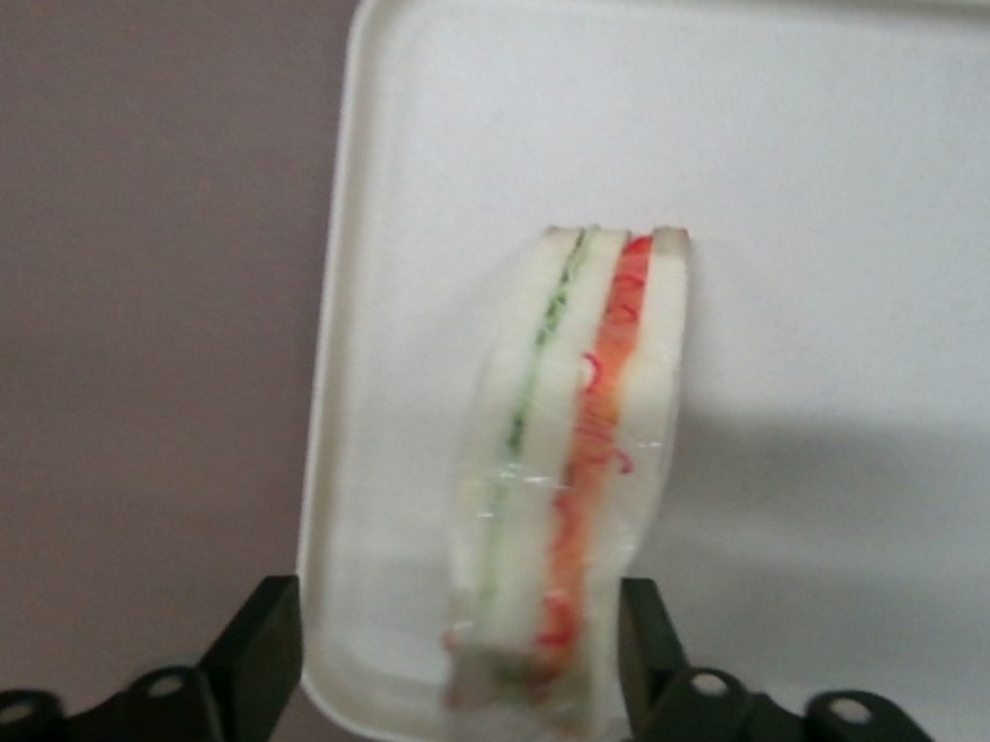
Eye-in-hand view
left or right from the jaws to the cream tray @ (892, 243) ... Right
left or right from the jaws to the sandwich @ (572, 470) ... Right
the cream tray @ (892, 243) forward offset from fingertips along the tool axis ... 0.08 m
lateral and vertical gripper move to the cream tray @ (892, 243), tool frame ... Right by 0.13 m, up by 0.08 m
